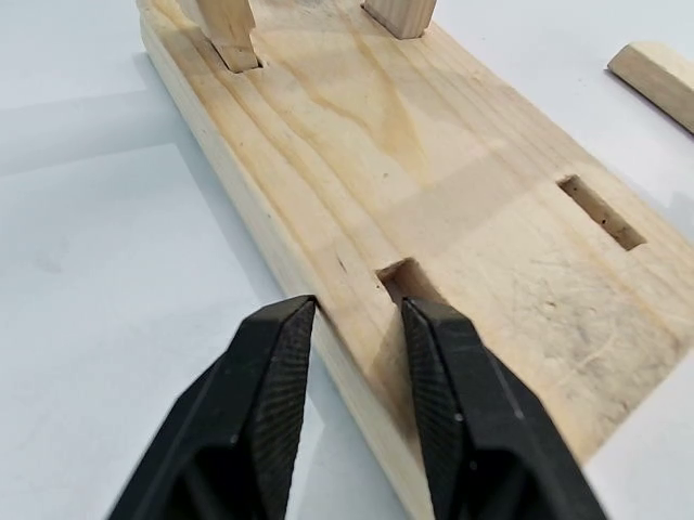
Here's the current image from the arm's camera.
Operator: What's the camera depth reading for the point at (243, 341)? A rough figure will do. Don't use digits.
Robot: seven centimetres
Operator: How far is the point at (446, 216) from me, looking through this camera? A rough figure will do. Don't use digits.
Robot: twelve centimetres
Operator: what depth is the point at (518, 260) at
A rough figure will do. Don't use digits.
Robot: eleven centimetres
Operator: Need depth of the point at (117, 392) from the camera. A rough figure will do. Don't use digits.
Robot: ten centimetres
